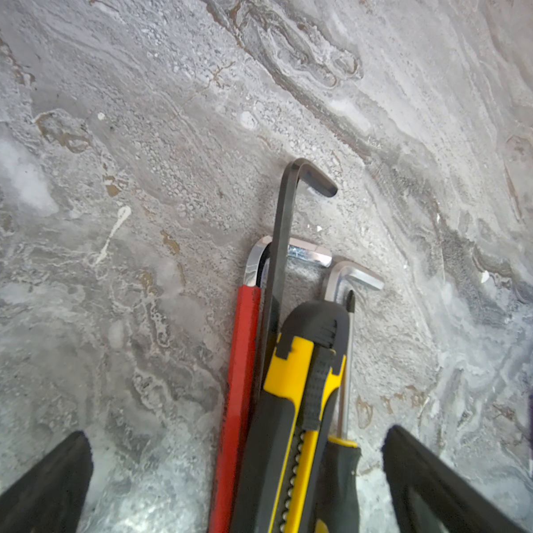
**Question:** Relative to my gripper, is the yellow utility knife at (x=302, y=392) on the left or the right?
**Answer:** right

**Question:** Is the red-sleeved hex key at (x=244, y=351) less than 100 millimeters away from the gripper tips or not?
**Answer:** yes

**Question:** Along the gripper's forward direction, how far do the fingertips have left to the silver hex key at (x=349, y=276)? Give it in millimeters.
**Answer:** roughly 94 millimeters

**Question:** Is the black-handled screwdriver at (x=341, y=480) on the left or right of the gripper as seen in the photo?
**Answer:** right

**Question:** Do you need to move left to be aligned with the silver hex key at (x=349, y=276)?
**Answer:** no

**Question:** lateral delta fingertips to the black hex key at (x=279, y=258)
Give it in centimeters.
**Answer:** right by 2.2 centimeters

